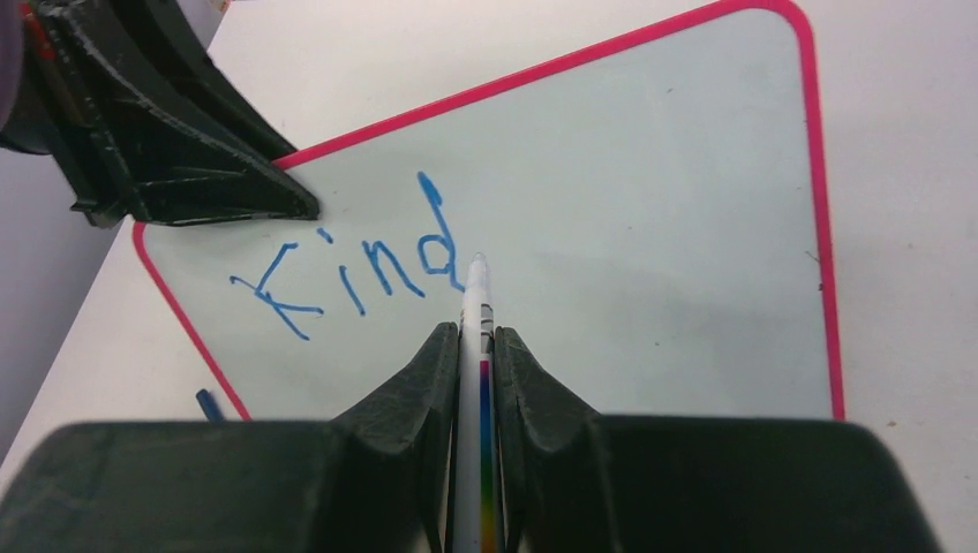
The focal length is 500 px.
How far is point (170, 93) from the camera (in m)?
0.215
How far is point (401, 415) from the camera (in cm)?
8.0
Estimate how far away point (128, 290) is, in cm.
56.7
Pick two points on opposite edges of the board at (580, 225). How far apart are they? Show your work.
True size: about 35.3 cm
Opposite edges: (141, 259), (827, 206)
Size in the image = sqrt((827 - 141)^2 + (259 - 206)^2) = 688 px
